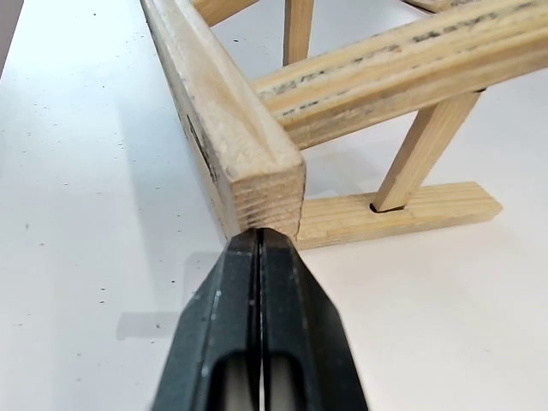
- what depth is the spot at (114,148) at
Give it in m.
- 0.273 m
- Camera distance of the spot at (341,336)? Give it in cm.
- 6.1 cm
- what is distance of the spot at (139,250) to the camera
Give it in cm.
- 20.9 cm
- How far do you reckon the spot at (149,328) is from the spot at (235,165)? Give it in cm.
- 14.9 cm
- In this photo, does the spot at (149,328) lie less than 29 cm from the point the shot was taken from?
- yes
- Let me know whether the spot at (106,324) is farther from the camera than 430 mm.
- no
